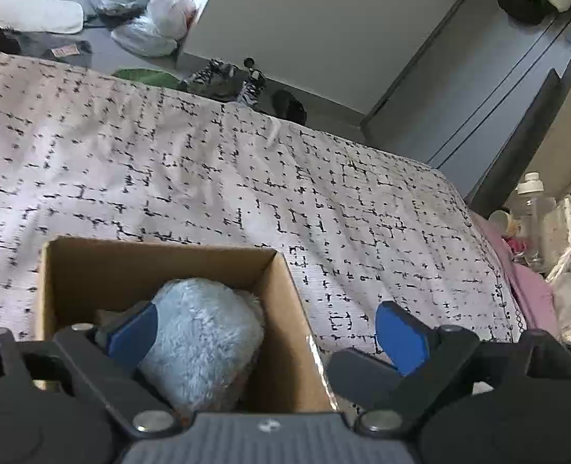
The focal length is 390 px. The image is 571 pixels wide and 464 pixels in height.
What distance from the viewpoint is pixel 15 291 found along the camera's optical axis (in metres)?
0.250

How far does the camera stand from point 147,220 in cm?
35.6

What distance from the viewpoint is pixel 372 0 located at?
1326 millimetres

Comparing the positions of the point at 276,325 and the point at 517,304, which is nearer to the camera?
the point at 276,325

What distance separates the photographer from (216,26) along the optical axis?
1322 millimetres

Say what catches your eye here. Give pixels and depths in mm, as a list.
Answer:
- open brown cardboard box (163, 262): 241 mm
- fluffy light-blue plush toy (203, 338): 214 mm

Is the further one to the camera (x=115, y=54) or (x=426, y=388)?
(x=115, y=54)

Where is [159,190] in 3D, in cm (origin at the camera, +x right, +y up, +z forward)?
(-12.9, 4.2, 38.5)

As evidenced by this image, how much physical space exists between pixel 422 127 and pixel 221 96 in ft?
2.743

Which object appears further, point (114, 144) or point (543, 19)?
point (543, 19)

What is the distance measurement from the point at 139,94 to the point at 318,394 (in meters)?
0.413

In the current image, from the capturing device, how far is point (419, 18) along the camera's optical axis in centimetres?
141.9

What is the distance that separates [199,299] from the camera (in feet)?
0.752

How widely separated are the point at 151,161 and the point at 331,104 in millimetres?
1443

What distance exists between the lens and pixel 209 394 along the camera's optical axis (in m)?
0.210

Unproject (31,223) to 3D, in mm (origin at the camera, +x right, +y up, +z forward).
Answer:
(-223, 6, 292)

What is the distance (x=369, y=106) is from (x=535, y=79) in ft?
2.809

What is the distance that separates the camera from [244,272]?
276mm
